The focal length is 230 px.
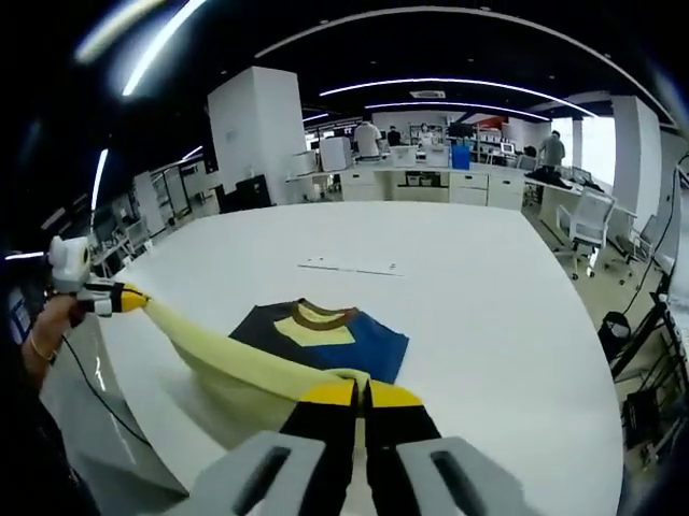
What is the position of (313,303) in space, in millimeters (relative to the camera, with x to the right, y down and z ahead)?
(-90, 58, 464)

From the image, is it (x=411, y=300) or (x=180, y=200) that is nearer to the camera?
(x=411, y=300)

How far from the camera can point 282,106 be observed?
241.0cm

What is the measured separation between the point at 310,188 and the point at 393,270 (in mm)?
2755

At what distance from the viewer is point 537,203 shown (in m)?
3.492

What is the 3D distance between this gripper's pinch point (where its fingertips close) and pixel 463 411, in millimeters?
205

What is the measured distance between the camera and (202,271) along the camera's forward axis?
2.223 ft

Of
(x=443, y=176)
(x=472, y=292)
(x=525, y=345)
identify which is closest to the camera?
(x=525, y=345)

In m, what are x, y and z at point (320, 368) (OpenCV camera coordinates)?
(-0.056, 0.141, 0.322)

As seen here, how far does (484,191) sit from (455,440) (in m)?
2.399

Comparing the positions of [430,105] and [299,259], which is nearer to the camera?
[299,259]

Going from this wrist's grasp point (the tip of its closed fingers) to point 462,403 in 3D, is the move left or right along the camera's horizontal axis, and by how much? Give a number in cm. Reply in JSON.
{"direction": "right", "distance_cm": 12.8}

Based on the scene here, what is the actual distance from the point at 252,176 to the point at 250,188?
25.9cm

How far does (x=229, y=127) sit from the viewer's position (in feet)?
7.401

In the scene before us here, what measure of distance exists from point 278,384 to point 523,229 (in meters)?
0.883

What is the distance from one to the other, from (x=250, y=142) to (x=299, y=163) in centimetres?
80.3

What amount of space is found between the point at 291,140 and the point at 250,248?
2.750 meters

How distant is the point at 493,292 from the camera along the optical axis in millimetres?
417

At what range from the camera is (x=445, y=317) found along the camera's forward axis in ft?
1.260

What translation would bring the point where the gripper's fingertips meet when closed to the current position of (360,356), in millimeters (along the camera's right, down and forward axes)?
(-7, 69, 205)

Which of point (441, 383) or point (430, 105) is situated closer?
point (441, 383)

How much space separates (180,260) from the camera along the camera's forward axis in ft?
2.699

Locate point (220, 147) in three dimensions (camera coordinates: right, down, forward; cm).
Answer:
(-199.9, -187.0, 246.9)

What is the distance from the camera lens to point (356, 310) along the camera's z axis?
0.424 meters

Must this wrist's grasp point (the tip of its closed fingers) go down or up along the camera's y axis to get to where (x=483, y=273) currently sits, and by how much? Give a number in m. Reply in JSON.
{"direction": "up", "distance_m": 0.060}

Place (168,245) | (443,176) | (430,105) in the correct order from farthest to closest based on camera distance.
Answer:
(430,105) > (443,176) > (168,245)

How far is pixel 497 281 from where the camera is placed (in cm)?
44.7
